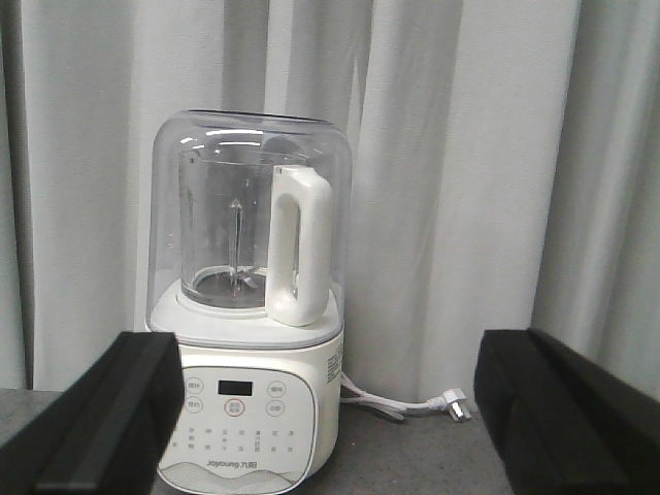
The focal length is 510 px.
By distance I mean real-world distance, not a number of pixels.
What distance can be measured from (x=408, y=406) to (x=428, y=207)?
9.88 inches

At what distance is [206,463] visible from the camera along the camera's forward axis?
0.47 m

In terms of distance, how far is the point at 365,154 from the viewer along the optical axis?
60.9 cm

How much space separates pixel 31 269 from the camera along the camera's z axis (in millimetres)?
652

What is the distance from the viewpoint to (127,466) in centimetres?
7.8

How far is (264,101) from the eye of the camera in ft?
2.00

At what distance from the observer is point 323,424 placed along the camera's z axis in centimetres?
48.8

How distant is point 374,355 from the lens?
0.67 meters

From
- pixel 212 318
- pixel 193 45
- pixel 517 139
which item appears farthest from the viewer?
pixel 517 139

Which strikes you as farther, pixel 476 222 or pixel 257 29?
pixel 476 222

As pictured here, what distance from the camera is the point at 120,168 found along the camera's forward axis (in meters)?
0.63

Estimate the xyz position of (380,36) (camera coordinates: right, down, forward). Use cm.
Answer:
(5.8, -22.1, 57.7)

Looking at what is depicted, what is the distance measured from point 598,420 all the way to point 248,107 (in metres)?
0.58

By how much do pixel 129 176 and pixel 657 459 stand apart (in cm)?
64.3

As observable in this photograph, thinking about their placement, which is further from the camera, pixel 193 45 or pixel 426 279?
pixel 426 279

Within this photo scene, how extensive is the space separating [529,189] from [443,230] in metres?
0.11

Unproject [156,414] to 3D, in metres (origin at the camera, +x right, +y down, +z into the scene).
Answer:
(-0.031, 0.032, 0.092)

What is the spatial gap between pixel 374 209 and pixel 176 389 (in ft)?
1.75

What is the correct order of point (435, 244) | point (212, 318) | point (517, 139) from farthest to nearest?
point (435, 244) → point (517, 139) → point (212, 318)

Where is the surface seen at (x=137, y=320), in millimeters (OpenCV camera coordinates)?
(-238, 110, 644)

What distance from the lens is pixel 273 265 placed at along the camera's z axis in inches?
19.71

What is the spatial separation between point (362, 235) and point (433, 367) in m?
0.20

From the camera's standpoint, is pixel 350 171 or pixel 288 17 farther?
pixel 288 17
